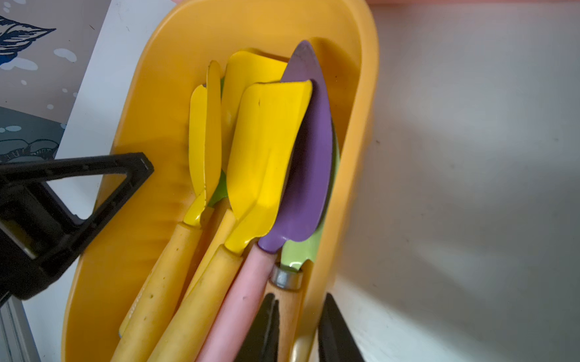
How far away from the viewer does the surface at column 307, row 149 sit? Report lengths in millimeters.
roughly 111 millimeters
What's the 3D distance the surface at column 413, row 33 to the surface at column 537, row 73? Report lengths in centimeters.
roughly 6.3 centimeters
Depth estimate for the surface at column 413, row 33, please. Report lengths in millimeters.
roughly 131 millimeters
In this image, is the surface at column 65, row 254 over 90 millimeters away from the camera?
yes
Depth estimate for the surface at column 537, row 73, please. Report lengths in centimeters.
roughly 10.3 centimeters
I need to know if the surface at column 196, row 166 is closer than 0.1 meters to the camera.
no
